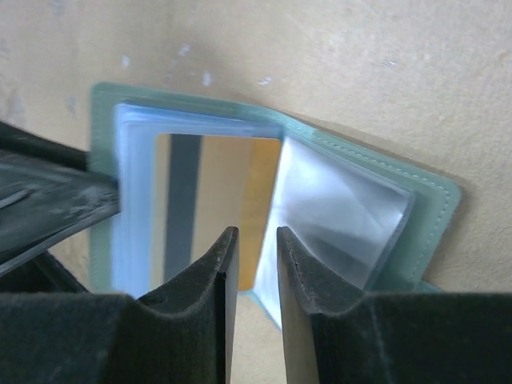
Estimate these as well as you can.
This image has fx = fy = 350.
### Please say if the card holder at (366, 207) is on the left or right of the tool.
Right.

